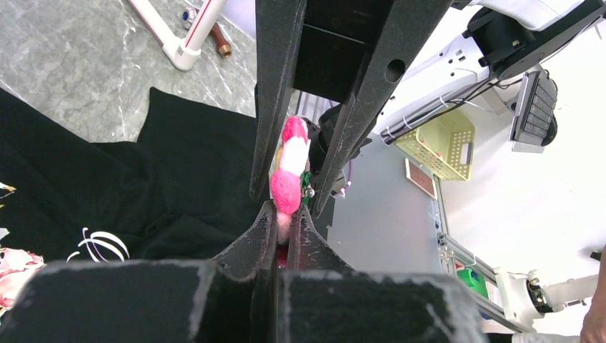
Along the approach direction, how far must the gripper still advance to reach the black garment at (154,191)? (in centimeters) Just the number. 14.3
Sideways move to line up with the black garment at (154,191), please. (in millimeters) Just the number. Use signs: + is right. -180
